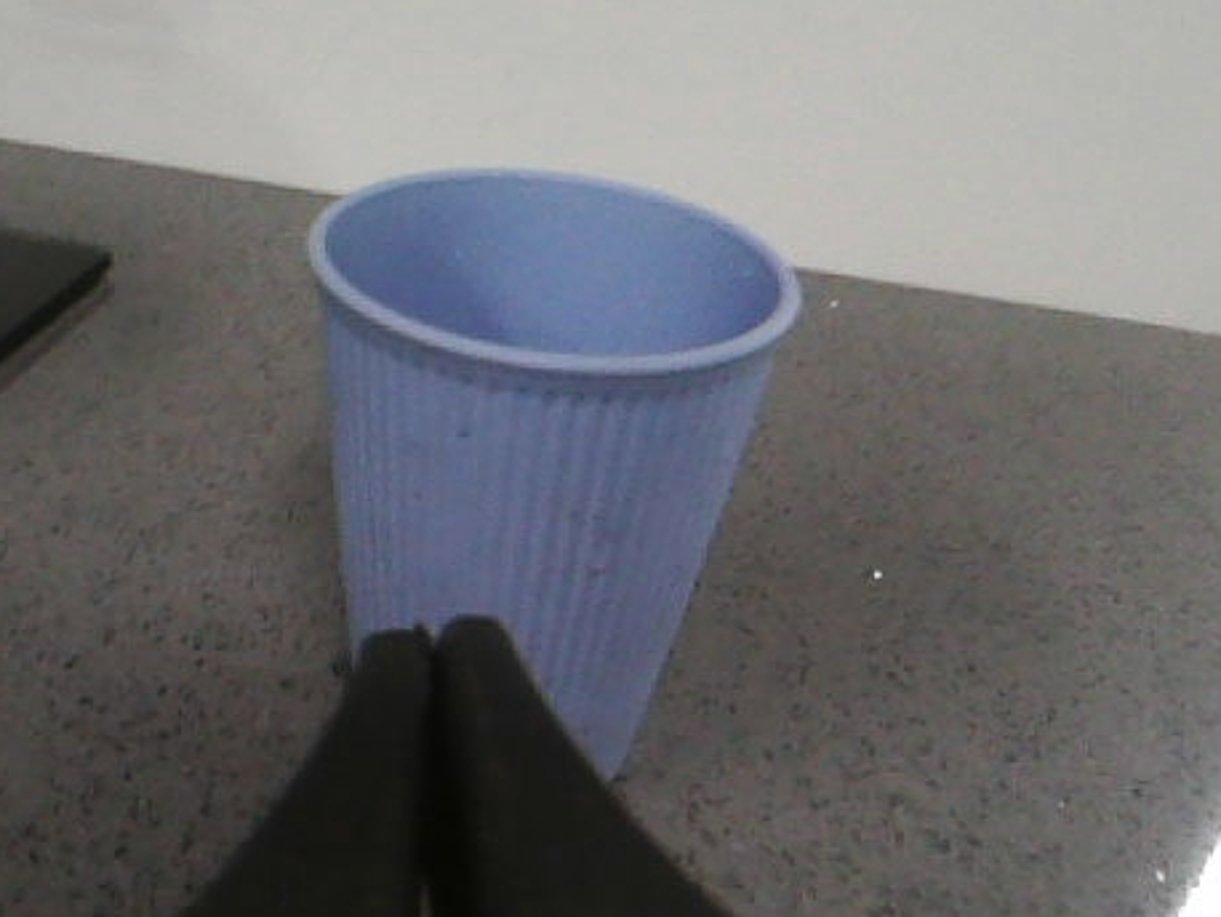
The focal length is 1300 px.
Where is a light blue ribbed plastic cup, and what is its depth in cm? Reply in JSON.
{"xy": [545, 321], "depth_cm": 26.7}
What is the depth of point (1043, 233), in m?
0.484
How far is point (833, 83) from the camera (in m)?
0.475
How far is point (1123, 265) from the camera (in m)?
0.484
